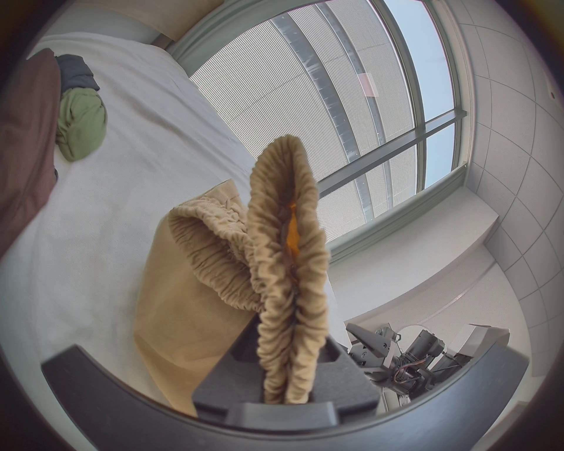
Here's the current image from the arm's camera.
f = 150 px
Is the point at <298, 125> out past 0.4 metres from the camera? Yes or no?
yes
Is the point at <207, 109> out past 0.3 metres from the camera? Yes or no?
yes
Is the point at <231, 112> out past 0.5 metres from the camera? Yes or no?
yes
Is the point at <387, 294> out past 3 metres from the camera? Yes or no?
no
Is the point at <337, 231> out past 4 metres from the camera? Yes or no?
no
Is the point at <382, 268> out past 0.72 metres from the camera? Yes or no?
yes
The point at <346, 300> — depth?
The camera is 1.73 metres from the point at <346, 300>.
